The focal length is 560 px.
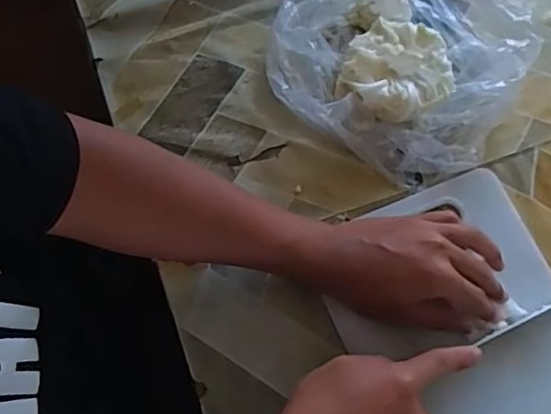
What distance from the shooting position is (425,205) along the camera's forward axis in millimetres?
540

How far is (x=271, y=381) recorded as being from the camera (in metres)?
0.50

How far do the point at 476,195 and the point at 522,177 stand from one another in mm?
57

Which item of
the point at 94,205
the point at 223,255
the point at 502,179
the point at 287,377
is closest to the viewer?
the point at 94,205

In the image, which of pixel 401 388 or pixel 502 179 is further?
pixel 502 179

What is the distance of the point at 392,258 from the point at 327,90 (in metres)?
0.18

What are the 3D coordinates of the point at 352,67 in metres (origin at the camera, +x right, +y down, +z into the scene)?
(0.071, -0.131, 0.523)

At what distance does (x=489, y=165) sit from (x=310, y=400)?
0.29 metres

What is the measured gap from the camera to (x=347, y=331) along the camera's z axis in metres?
0.51

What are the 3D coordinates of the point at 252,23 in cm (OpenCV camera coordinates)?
(-2.4, -19.1, 57.1)

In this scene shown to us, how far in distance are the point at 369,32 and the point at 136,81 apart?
235mm

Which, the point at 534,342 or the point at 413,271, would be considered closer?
the point at 413,271

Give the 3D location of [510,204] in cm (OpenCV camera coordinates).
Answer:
(21.4, -0.4, 54.1)

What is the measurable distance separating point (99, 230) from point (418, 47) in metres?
0.33

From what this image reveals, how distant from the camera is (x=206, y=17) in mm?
564

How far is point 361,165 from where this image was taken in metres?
0.55

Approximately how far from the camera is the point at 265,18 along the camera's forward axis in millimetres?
571

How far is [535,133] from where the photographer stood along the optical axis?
0.58 meters

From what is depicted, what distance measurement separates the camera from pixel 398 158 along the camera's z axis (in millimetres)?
543

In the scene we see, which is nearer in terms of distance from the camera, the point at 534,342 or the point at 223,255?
the point at 223,255

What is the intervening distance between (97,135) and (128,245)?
0.09m

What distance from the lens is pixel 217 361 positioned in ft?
1.61

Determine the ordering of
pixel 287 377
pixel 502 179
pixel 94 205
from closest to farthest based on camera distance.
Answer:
1. pixel 94 205
2. pixel 287 377
3. pixel 502 179
